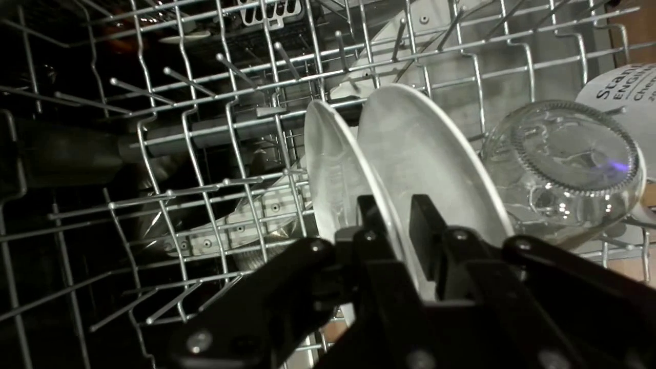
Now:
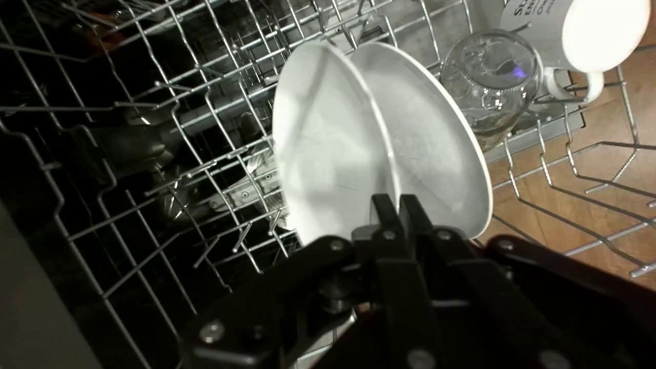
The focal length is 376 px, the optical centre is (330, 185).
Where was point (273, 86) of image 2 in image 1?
[268, 120]
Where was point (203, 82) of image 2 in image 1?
[190, 98]
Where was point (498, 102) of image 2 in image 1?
[564, 208]
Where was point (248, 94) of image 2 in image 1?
[234, 123]
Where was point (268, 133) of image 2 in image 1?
[251, 176]
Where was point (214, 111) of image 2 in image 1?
[188, 134]
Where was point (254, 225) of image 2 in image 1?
[203, 285]
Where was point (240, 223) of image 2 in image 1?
[187, 279]
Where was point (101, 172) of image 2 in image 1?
[10, 175]
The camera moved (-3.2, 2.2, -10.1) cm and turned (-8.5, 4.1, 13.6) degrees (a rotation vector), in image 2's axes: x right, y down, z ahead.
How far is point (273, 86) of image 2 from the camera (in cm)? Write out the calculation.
In image 1: (268, 120)
Lens distortion: small
With the camera's turn undone = (268, 120) rotated by (8.5, -4.1, -13.6) degrees = (216, 80)
Disparity in x = 216 - 273 = -57 px
Pixels from centre = 216 - 330 = -114 px
Depth = (focal length * move right - pixels from centre * move ahead) / disparity = (376 * (-3.2) - (-114) * (-10.1)) / (-57) = (-1203.2 - 1151.4) / (-57) = -2354.6 / (-57) = 41.3 cm
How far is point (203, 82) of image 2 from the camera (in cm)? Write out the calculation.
In image 1: (190, 98)
Lens distortion: small
With the camera's turn undone = (190, 98) rotated by (8.5, -4.1, -13.6) degrees = (127, 75)
Disparity in x = 127 - 203 = -76 px
Pixels from centre = 127 - 330 = -203 px
Depth = (focal length * move right - pixels from centre * move ahead) / disparity = (376 * (-3.2) - (-203) * (-10.1)) / (-76) = (-1203.2 - 2050.3) / (-76) = -3253.5 / (-76) = 42.8 cm
